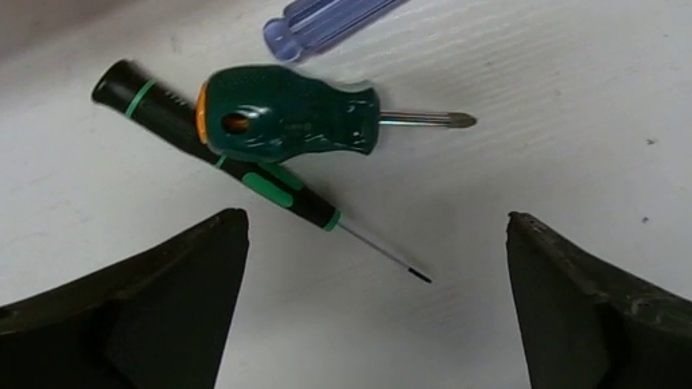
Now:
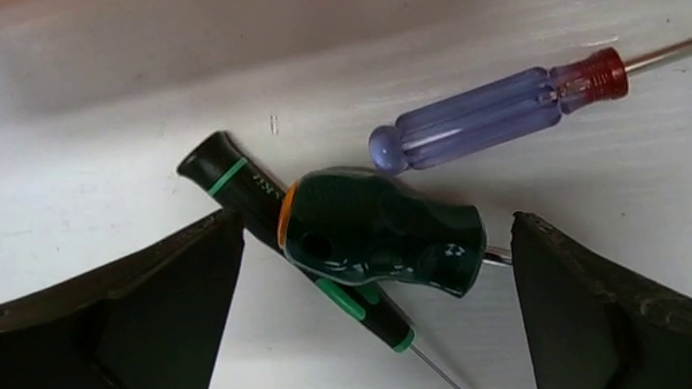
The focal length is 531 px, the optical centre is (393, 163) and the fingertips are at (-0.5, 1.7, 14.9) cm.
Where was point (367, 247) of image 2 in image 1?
[279, 119]
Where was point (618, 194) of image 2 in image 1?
[481, 47]
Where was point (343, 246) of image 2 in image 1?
[258, 121]
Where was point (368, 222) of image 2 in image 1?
[276, 99]
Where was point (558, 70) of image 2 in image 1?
out of view
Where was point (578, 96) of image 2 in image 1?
out of view
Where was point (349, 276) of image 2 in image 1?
[268, 152]
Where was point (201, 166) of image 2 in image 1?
[112, 90]
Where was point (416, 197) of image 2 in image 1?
[314, 77]
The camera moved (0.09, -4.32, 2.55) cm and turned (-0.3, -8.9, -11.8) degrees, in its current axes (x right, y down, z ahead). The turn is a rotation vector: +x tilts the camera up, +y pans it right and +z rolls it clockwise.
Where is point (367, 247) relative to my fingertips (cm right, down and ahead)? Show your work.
Match in image 1: (279, 119)
Lens distortion: small
With the camera's turn undone = (279, 119) rotated by (0.3, 8.9, 11.8) degrees = (374, 103)
Disparity in y = 103 - 247 = -144 px
Pixels from centre = 103 - 163 = -60 px
Depth = (focal length * move down - pixels from centre * move ahead) / disparity = (531 * (-4.32) - (-60) * 2.55) / (-144) = (-2293.92 - (-153)) / (-144) = -2140.92 / (-144) = 14.9 cm
Right of the camera = (x - centre x) * depth / focal length = (367 - 393) * 14.9 / 531 = -0.7 cm
Down from the camera = (y - centre y) * depth / focal length = (247 - 163) * 14.9 / 531 = 2.4 cm
From the fingertips = (right, down, depth) - fingertips = (-0.7, 2.4, 14.9) - (-0.5, 1.7, 14.9) = (-0.2, 0.7, 0.0) cm
Is that point where the fingertips would close? yes
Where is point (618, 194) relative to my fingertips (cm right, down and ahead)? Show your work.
Match in image 1: (481, 47)
Lens distortion: small
With the camera's turn undone = (481, 47) rotated by (0.3, 8.9, 11.8) degrees = (592, 69)
Disparity in y = 69 - 194 = -125 px
Pixels from centre = 69 - 163 = -94 px
Depth = (focal length * move down - pixels from centre * move ahead) / disparity = (531 * (-4.32) - (-94) * 2.55) / (-125) = (-2293.92 - (-239.7)) / (-125) = -2054.22 / (-125) = 16.4 cm
Right of the camera = (x - centre x) * depth / focal length = (618 - 393) * 16.4 / 531 = 6.9 cm
Down from the camera = (y - centre y) * depth / focal length = (194 - 163) * 16.4 / 531 = 1.0 cm
From the fingertips = (right, down, depth) - fingertips = (6.9, 1.0, 16.4) - (-0.5, 1.7, 14.9) = (7.4, -0.7, 1.5) cm
Is that point where the fingertips would close? no
